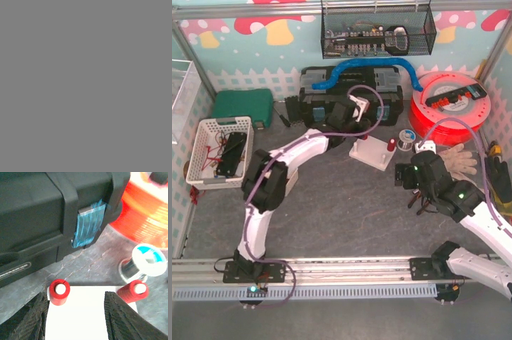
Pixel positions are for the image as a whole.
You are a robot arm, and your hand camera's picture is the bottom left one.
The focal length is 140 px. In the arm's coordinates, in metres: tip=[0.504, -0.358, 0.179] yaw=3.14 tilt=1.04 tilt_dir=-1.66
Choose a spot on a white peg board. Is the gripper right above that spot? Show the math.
White peg board: at (82, 320)
Where the gripper would land: (65, 328)
Gap right in the image ≈ 0.027 m
Gap up in the image ≈ 0.012 m
Image right, in the arm's axes = (cos(yaw), sin(yaw)) = (cos(3.14), sin(3.14)) = (-1.000, 0.002)
Image up, in the arm's axes = (-sin(yaw), cos(yaw)) = (-0.002, -1.000)
Move = gap right × image right + gap up × image up = 0.027 × (-1.000, 0.002) + 0.012 × (-0.002, -1.000) = (-0.027, -0.012) m
Goal = tip + move = (0.504, -0.358) + (-0.027, -0.012) = (0.477, -0.370) m
Distance to move = √((-0.027)² + (-0.012)²) = 0.030 m
Lined up (within 0.02 m)? 0.030 ≥ 0.02, so no
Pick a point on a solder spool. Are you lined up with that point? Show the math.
Solder spool: at (145, 262)
Where the gripper would land: (65, 328)
Gap right in the image ≈ 0.136 m
Gap up in the image ≈ 0.103 m
Image right, in the arm's axes = (cos(yaw), sin(yaw)) = (cos(3.14), sin(3.14)) = (-1.000, 0.002)
Image up, in the arm's axes = (-sin(yaw), cos(yaw)) = (-0.002, -1.000)
Move = gap right × image right + gap up × image up = 0.136 × (-1.000, 0.002) + 0.103 × (-0.002, -1.000) = (-0.136, -0.103) m
Goal = tip + move = (0.504, -0.358) + (-0.136, -0.103) = (0.368, -0.461) m
Distance to move = √((-0.136)² + (-0.103)²) = 0.171 m
Lined up (within 0.02 m)? 0.171 ≥ 0.02, so no
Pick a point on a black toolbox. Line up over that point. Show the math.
Black toolbox: at (15, 224)
Where the gripper would land: (65, 328)
Gap right in the image ≈ -0.061 m
Gap up in the image ≈ 0.076 m
Image right, in the arm's axes = (cos(yaw), sin(yaw)) = (cos(3.14), sin(3.14)) = (-1.000, 0.002)
Image up, in the arm's axes = (-sin(yaw), cos(yaw)) = (-0.002, -1.000)
Move = gap right × image right + gap up × image up = -0.061 × (-1.000, 0.002) + 0.076 × (-0.002, -1.000) = (0.061, -0.076) m
Goal = tip + move = (0.504, -0.358) + (0.061, -0.076) = (0.565, -0.434) m
Distance to move = √(0.061² + (-0.076)²) = 0.097 m
Lined up before moving (within 0.02 m)? 0.097 ≥ 0.02, so no
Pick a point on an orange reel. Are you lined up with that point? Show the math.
Orange reel: at (159, 210)
Where the gripper would land: (65, 328)
Gap right in the image ≈ 0.160 m
Gap up in the image ≈ 0.187 m
Image right, in the arm's axes = (cos(yaw), sin(yaw)) = (cos(3.14), sin(3.14)) = (-1.000, 0.002)
Image up, in the arm's axes = (-sin(yaw), cos(yaw)) = (-0.002, -1.000)
Move = gap right × image right + gap up × image up = 0.160 × (-1.000, 0.002) + 0.187 × (-0.002, -1.000) = (-0.160, -0.187) m
Goal = tip + move = (0.504, -0.358) + (-0.160, -0.187) = (0.344, -0.545) m
Distance to move = √((-0.160)² + (-0.187)²) = 0.246 m
Lined up (within 0.02 m)? 0.246 ≥ 0.02, so no
